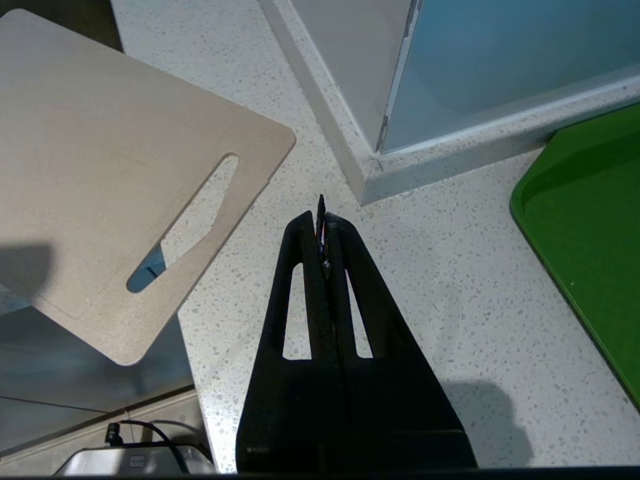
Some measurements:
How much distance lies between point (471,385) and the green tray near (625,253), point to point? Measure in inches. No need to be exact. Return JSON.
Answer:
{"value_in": 6}
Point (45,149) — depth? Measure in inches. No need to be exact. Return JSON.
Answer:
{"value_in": 15}
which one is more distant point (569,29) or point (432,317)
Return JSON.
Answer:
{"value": "point (432,317)"}
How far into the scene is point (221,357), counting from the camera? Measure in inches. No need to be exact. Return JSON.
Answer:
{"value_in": 12}
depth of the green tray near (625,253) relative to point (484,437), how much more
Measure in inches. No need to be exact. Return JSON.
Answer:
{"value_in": 2}
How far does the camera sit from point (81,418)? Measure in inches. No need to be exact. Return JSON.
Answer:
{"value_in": 38}
